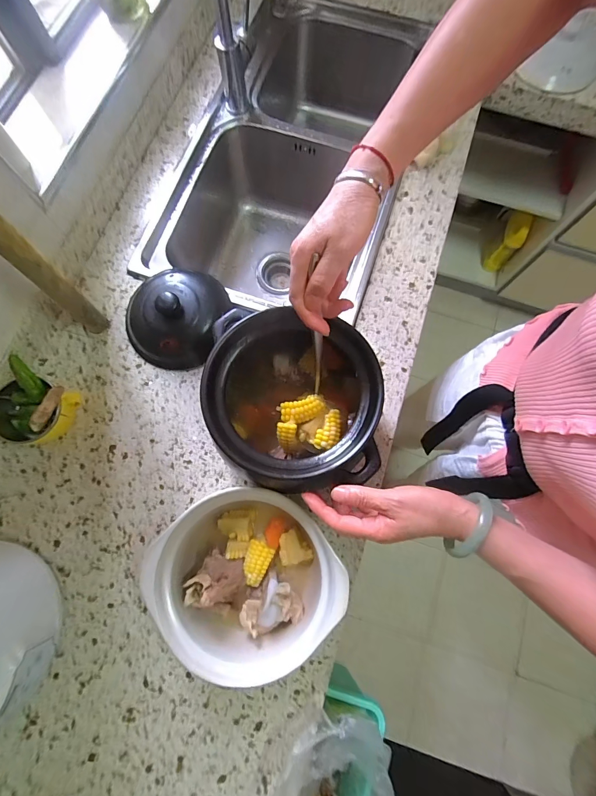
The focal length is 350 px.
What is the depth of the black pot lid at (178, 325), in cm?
54.9
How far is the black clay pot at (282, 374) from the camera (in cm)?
45.7
